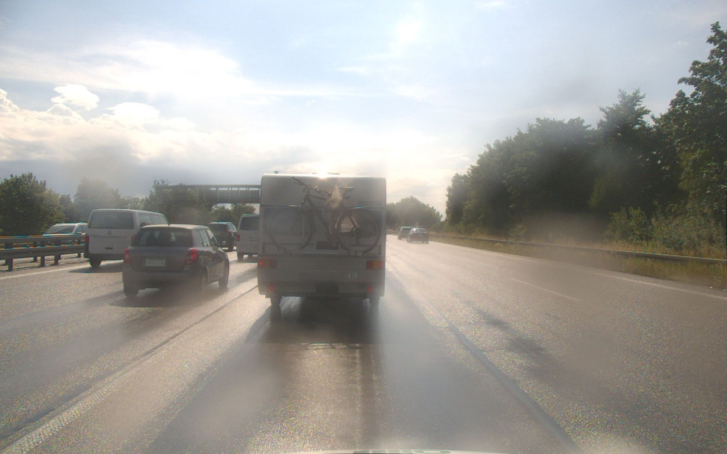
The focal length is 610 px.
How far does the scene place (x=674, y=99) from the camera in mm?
22468

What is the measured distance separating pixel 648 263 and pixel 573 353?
15952mm

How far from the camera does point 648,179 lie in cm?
3646

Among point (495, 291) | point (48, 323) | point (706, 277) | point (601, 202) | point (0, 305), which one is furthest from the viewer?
point (601, 202)

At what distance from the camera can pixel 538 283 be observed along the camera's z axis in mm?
17325

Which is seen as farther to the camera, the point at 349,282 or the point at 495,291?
the point at 495,291

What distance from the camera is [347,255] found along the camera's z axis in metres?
9.71

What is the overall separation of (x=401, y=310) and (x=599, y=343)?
125 inches

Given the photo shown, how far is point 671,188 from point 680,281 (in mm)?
20173

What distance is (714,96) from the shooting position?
22.1m

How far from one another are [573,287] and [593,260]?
37.5 feet

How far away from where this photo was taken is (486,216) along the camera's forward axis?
70423mm

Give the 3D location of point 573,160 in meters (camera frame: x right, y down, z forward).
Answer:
(13.56, -3.98, 40.69)

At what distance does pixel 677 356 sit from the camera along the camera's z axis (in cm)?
746

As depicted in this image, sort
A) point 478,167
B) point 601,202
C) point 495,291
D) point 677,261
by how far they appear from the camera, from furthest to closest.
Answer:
point 478,167
point 601,202
point 677,261
point 495,291

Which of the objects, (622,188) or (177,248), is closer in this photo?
(177,248)

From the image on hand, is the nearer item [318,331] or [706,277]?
[318,331]

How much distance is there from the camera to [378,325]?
995cm

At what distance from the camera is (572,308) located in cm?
1203

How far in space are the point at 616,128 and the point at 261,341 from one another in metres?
35.0

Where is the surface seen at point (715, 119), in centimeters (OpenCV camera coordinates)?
(1207, -346, 2136)

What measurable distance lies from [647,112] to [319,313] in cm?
3569

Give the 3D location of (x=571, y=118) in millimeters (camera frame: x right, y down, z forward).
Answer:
(14029, -6918, 42348)
